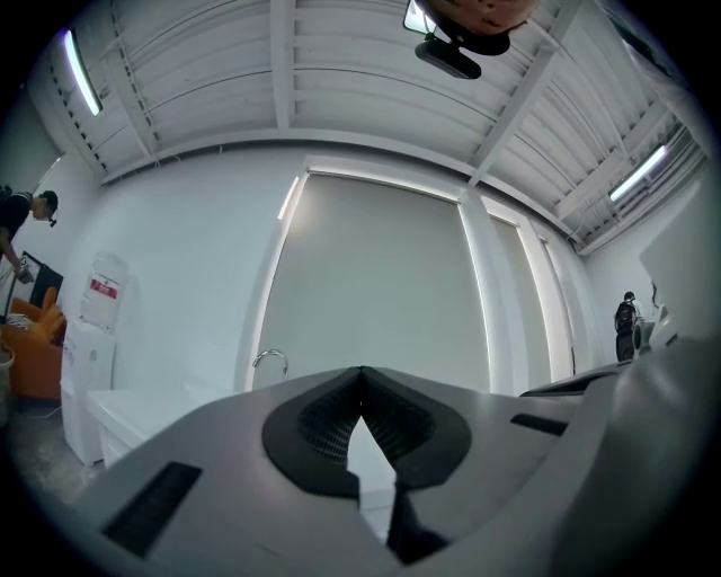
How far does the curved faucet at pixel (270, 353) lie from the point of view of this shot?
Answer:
about 22.6 inches
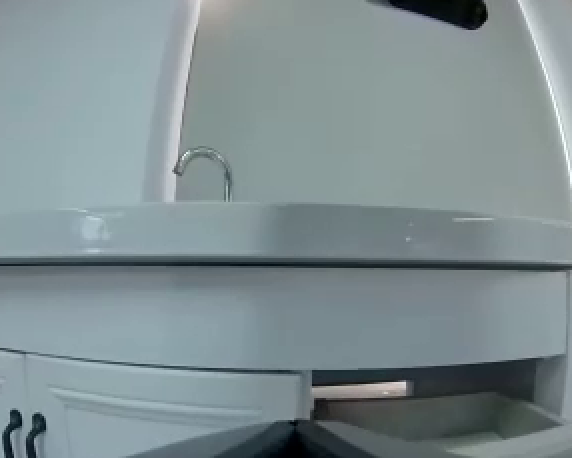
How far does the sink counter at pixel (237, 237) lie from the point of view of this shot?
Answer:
about 9.5 inches
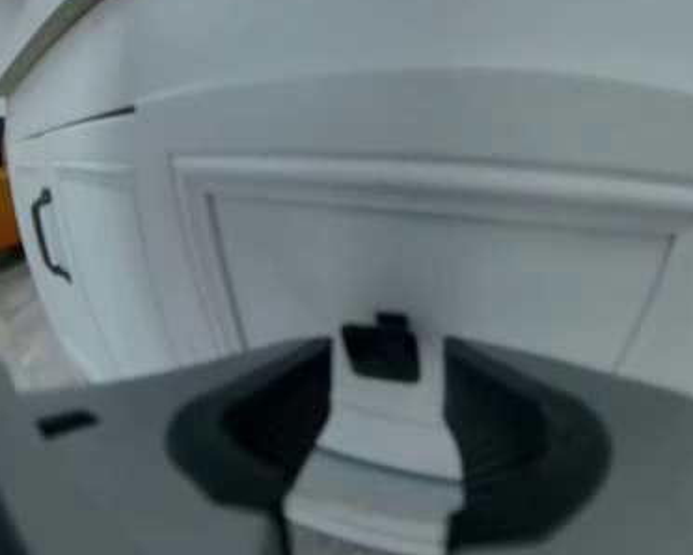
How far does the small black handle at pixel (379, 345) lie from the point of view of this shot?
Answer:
about 4.6 inches
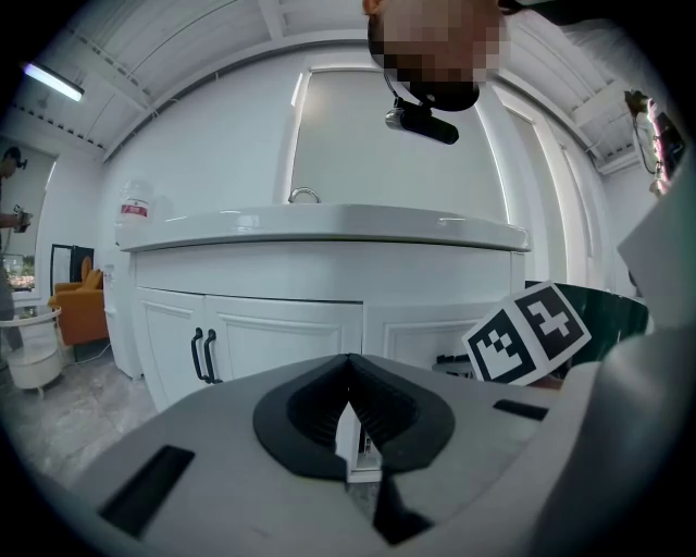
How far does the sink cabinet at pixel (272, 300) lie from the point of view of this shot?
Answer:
about 9.6 inches
